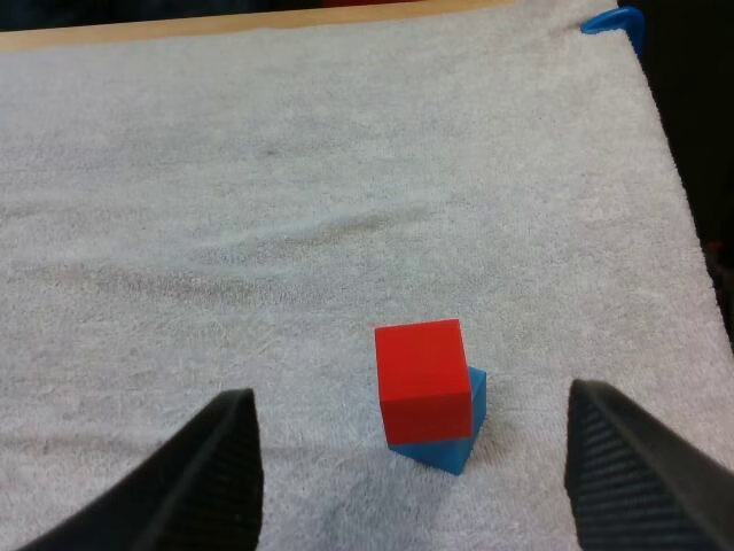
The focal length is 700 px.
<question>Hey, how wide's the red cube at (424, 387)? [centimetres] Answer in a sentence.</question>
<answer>A grasp on the red cube at (424, 387) requires a jaw opening of about 3.8 cm.</answer>
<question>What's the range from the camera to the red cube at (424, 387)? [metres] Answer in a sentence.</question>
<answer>In camera coordinates, the red cube at (424, 387) has a depth of 0.296 m.</answer>
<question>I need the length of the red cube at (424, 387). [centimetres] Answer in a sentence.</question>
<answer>The longest visible dimension of the red cube at (424, 387) is 5.3 cm.</answer>
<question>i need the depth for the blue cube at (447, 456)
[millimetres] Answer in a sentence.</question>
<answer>The blue cube at (447, 456) has a depth from the camera of 334 mm.</answer>
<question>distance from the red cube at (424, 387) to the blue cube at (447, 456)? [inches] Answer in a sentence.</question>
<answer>The red cube at (424, 387) and the blue cube at (447, 456) are 2.2 in apart.</answer>
